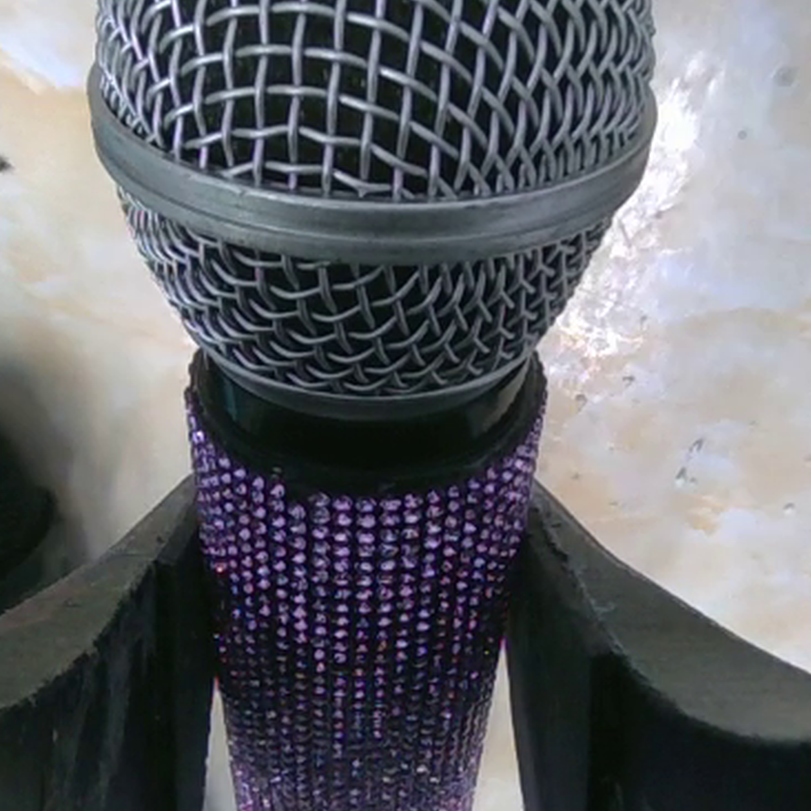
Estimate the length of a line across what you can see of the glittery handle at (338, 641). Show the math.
Real span ≈ 3.4 cm
Opposite edges: (217, 644), (499, 639)
Span in the image = √((499 − 217)² + (644 − 639)²) = 282 px
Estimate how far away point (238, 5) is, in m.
0.067
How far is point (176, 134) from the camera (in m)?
0.070
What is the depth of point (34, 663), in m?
0.077
